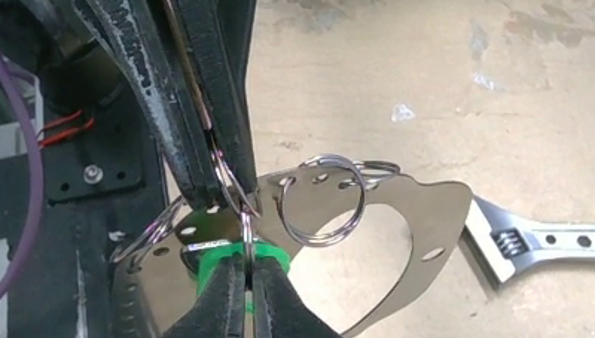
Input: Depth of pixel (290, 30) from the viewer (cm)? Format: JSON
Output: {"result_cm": 53}
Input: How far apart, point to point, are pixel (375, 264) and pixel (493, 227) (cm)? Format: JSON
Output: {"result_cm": 8}
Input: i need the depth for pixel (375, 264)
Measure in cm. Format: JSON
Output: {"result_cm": 43}
